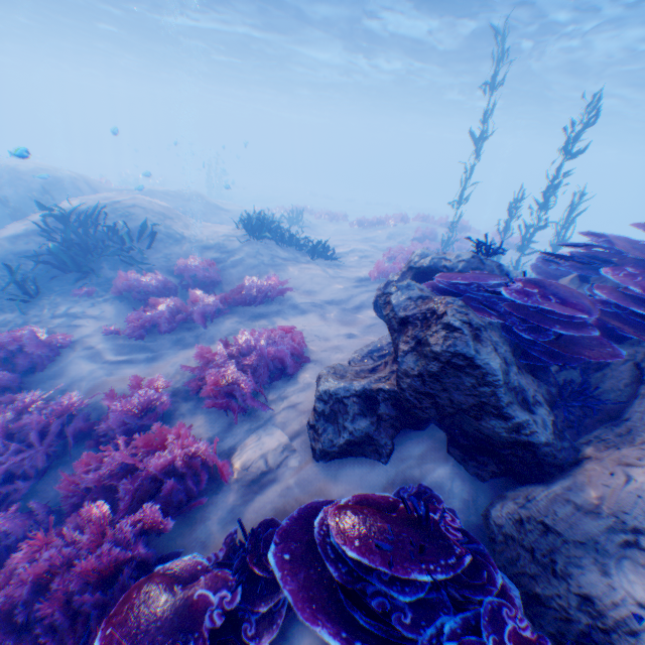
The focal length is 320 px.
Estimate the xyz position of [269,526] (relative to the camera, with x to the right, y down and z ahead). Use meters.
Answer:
(-0.57, 2.20, 3.47)

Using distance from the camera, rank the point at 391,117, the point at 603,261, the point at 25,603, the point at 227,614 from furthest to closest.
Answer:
the point at 391,117, the point at 603,261, the point at 25,603, the point at 227,614

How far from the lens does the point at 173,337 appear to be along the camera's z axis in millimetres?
7164

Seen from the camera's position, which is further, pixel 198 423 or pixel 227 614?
pixel 198 423

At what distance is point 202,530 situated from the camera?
3723 millimetres

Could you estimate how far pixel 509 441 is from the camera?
3.16 meters

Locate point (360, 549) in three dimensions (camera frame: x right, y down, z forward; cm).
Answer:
(27, 162, 229)

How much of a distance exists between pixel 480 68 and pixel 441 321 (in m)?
29.8

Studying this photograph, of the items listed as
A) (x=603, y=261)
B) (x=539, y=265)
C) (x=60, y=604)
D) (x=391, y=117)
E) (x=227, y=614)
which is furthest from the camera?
(x=391, y=117)

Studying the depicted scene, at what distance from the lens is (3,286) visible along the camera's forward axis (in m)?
7.61

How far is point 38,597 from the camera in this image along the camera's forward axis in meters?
3.31

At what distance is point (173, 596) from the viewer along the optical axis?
277 cm

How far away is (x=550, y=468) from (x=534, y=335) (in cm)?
142

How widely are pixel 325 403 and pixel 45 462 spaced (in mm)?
4256

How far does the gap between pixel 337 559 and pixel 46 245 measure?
10061 millimetres

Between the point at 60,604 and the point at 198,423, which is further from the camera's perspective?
the point at 198,423

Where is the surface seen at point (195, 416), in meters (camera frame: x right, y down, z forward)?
(-2.14, 1.58, 5.42)

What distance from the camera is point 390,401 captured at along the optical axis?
3943mm

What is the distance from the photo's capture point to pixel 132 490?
3.71m

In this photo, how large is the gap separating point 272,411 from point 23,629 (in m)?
3.33

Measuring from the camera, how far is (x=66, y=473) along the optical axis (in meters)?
4.17

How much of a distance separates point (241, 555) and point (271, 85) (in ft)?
164

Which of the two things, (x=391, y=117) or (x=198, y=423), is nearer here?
(x=198, y=423)
